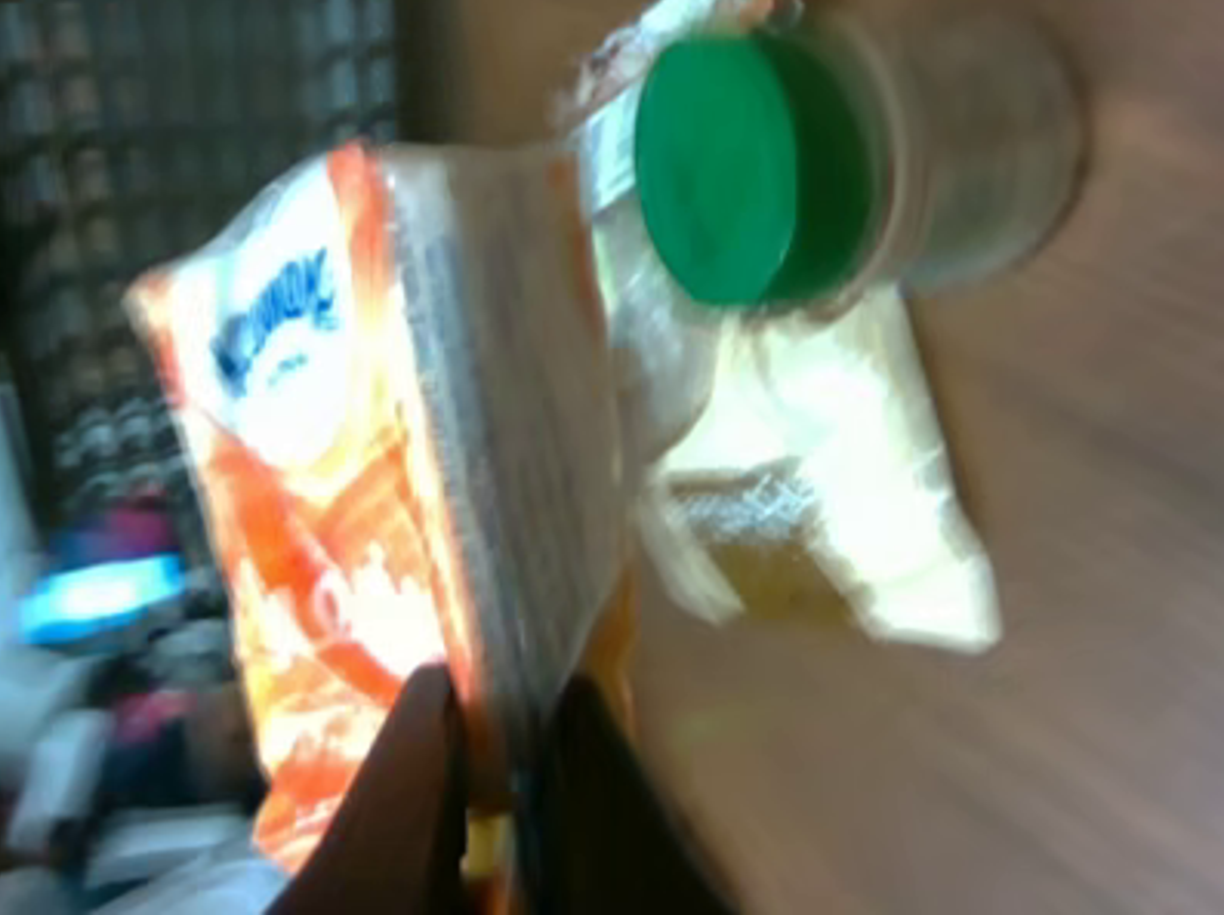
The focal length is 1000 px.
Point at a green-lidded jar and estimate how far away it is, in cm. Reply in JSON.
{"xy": [855, 161], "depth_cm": 20.5}
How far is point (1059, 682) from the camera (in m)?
0.258
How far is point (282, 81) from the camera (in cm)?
55.5
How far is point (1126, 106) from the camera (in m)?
0.217
